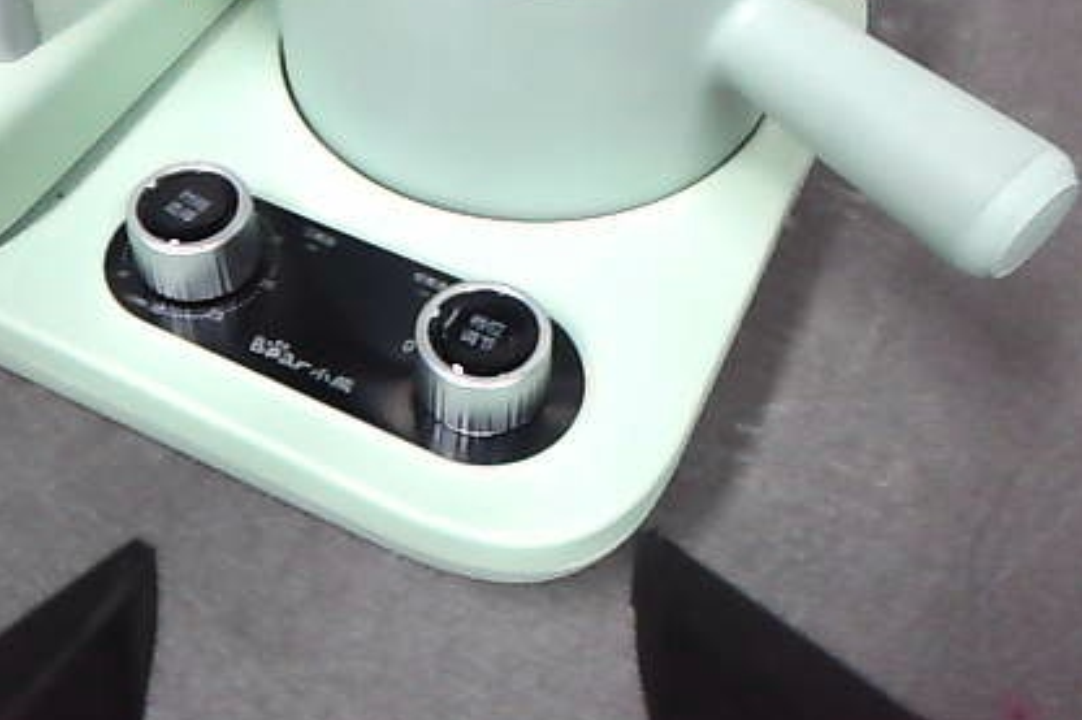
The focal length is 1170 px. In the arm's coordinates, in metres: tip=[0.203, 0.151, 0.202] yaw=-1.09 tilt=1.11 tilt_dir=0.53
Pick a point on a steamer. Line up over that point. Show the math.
Steamer: pixel (524, 66)
Where the gripper would land: below the picture
Offset right in the picture: about 0.027 m
Offset up in the picture: about 0.170 m
Picture right, in the arm's axes = (cos(yaw), sin(yaw)) = (cos(-1.09), sin(-1.09)) = (0.462, -0.887)
Picture up, in the arm's axes = (-sin(yaw), cos(yaw)) = (0.887, 0.462)
Move = offset right * picture right + offset up * picture up = 0.027 * (0.462, -0.887) + 0.170 * (0.887, 0.462) = (0.163, 0.055) m
Goal = tip + move = (0.203, 0.151) + (0.163, 0.055) = (0.366, 0.206) m
Distance to move = sqrt(0.163^2 + 0.055^2) = 0.172 m
Lined up to begin with (within 0.02 m)? 0.172 >= 0.02, so no
